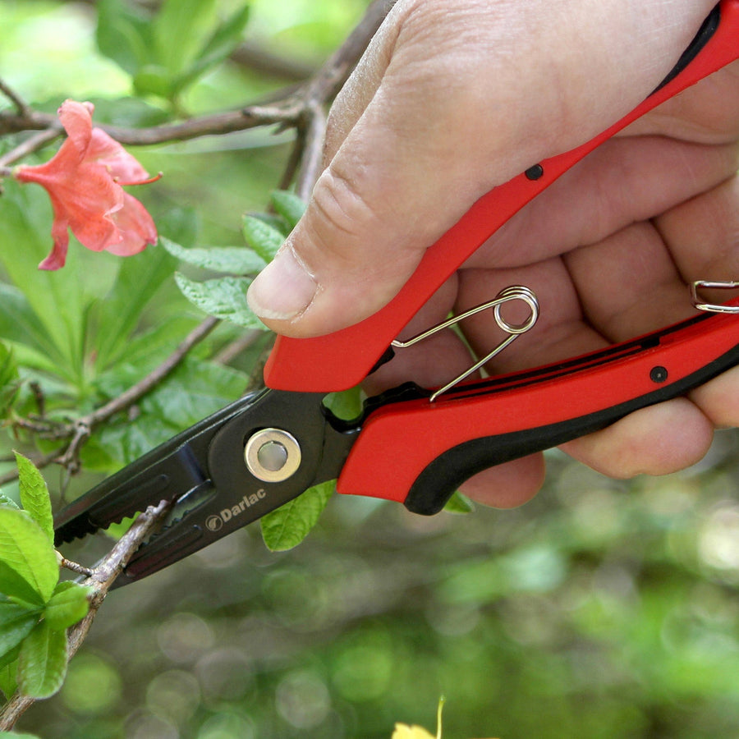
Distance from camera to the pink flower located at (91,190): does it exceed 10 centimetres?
Yes.
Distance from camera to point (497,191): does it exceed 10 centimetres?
Yes.
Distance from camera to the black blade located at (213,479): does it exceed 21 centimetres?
Yes.
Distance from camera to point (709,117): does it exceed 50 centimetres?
No.
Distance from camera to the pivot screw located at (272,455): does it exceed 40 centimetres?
No.
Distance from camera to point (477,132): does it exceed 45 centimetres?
No.
